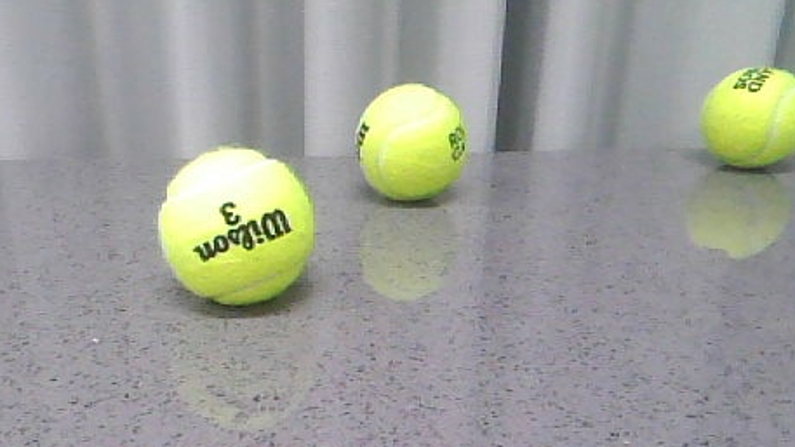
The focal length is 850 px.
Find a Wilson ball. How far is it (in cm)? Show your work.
Position in the image: (233, 225)
Endpoints: (236, 148), (236, 305)
Apparent size = 305 − 148 = 157 px
Physical size ≈ 6.9 cm
Distance = focal length × physical size ÷ apparent size = 850 × 6.9 ÷ 157 = 37.4 cm
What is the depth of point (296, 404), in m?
0.309
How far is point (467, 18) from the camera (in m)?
0.619
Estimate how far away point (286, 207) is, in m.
0.366
